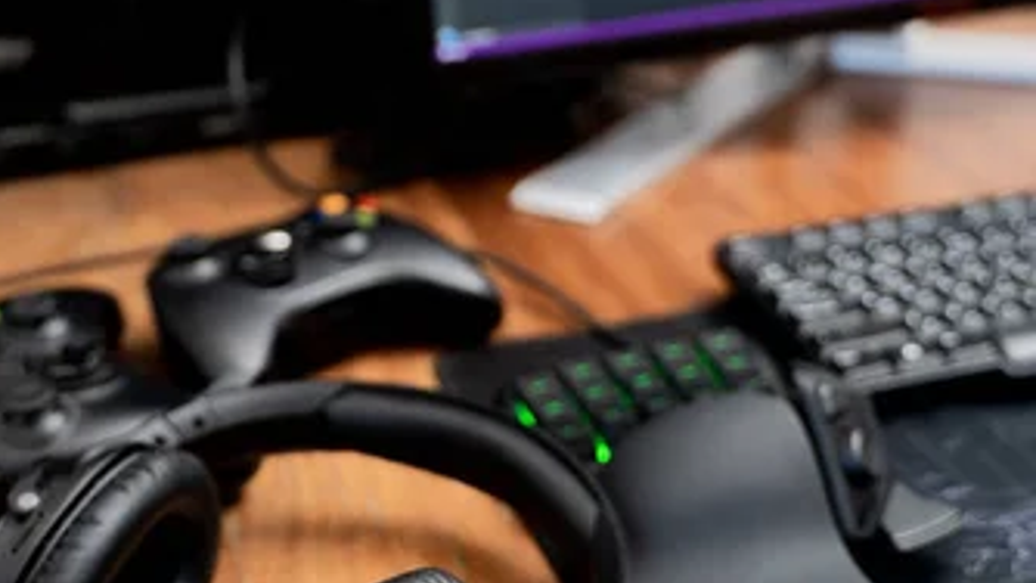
quick check: the monitor stand or the padded headband closer to cam? Format: JSON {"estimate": "padded headband"}
